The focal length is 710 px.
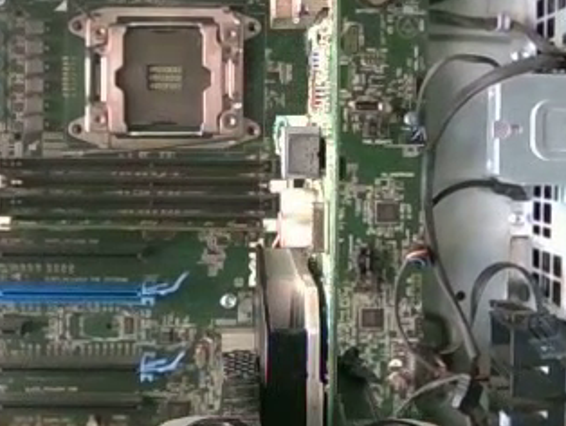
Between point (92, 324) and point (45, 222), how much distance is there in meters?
0.061

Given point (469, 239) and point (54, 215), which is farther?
point (469, 239)

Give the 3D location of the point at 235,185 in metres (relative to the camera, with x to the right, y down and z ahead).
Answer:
(-0.026, -0.016, 0.383)

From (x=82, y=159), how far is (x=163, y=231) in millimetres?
58

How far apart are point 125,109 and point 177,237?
0.245 ft

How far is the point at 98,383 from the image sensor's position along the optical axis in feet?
1.286

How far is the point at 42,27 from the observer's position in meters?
0.372

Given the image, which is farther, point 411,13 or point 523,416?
point 411,13

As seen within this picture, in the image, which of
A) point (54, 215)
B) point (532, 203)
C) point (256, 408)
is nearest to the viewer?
point (256, 408)

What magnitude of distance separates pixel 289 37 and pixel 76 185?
140mm

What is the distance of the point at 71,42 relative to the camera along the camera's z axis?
374mm

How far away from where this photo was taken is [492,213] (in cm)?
40.9

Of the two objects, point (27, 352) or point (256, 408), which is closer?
point (256, 408)

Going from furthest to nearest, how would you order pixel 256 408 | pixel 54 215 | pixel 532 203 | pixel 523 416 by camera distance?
pixel 532 203 → pixel 54 215 → pixel 523 416 → pixel 256 408

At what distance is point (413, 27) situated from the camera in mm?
385

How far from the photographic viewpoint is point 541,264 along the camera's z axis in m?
0.395

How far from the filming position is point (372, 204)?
15.47 inches

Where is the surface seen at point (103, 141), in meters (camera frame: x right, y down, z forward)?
(-0.097, -0.039, 0.378)

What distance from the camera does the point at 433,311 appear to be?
1.331 ft

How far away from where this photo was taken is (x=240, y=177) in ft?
1.255

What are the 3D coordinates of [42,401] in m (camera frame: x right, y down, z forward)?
(-0.132, 0.102, 0.391)

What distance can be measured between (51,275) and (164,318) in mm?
66

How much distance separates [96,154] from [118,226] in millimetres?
41
